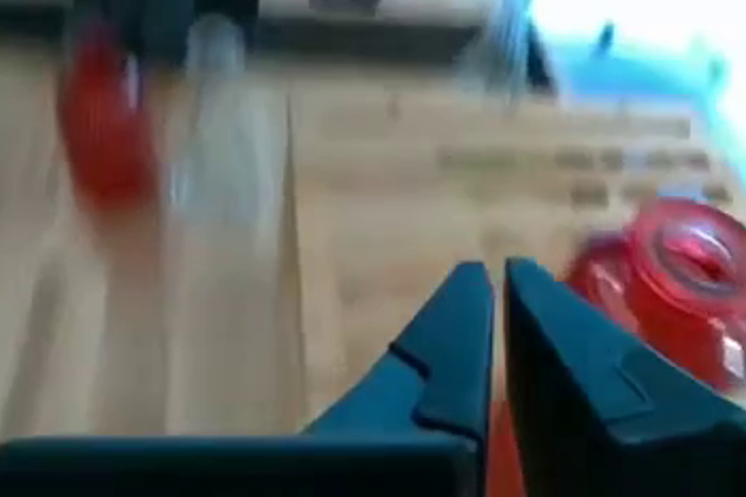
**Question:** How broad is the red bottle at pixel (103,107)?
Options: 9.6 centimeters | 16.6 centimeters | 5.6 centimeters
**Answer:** 5.6 centimeters

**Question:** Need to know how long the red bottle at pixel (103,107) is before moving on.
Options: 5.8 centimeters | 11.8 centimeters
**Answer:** 11.8 centimeters

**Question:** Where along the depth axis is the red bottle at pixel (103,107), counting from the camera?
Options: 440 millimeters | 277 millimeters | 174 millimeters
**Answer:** 440 millimeters

